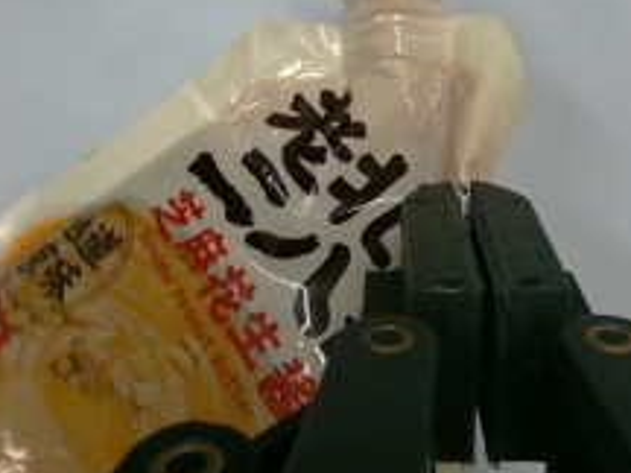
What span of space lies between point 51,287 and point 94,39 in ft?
0.23

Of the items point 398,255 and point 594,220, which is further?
point 594,220

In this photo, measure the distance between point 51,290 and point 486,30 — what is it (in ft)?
0.29

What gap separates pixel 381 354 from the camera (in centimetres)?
6.9

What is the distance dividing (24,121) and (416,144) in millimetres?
96

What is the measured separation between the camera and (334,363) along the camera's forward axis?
6.9 cm

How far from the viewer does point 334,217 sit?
0.327ft

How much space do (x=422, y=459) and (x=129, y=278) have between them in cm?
7.6

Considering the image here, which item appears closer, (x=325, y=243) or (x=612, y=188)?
(x=325, y=243)

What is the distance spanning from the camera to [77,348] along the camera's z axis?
11.2cm

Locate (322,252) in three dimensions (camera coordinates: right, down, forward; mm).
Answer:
(2, 2, 99)

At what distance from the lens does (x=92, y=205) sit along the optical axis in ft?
0.35

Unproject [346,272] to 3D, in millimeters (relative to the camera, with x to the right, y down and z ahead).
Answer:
(5, 6, 99)

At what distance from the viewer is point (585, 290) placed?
123 millimetres

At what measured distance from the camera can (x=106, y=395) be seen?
4.29 inches

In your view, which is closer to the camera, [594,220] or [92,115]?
[594,220]

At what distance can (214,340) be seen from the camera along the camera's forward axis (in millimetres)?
114

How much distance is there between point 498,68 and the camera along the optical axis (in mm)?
100

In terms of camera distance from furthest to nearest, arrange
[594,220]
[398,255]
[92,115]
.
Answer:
[92,115] > [594,220] > [398,255]

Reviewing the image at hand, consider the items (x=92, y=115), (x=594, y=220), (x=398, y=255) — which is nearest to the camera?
(x=398, y=255)

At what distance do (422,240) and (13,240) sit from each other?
85mm

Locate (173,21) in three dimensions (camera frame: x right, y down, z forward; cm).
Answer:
(-3.4, -5.3, 15.7)

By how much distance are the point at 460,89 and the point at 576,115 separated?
52 millimetres
